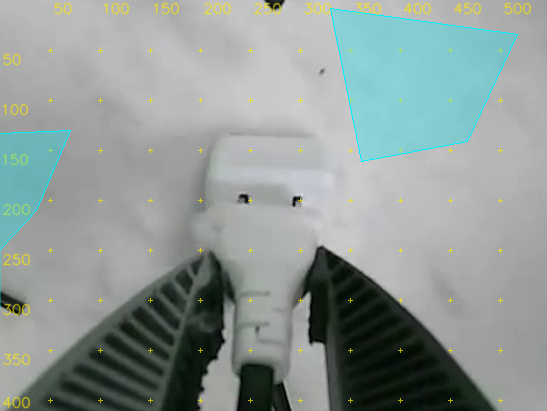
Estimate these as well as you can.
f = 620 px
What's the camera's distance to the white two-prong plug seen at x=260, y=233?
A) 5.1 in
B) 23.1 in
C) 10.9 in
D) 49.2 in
A) 5.1 in
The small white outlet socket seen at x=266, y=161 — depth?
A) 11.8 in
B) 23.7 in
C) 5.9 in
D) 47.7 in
C) 5.9 in
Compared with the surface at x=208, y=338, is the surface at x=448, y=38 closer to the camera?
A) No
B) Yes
A) No
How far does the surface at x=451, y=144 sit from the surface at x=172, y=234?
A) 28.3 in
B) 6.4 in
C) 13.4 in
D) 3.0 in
D) 3.0 in
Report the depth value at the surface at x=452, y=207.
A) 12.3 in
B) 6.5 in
B) 6.5 in
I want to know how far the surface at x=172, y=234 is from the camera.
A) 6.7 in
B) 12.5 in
A) 6.7 in
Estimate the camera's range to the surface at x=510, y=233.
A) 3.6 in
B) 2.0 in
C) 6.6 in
C) 6.6 in
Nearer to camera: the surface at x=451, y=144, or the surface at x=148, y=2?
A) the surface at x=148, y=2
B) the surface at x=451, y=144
A) the surface at x=148, y=2
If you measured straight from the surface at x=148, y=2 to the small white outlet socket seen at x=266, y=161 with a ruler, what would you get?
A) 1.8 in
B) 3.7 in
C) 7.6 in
A) 1.8 in
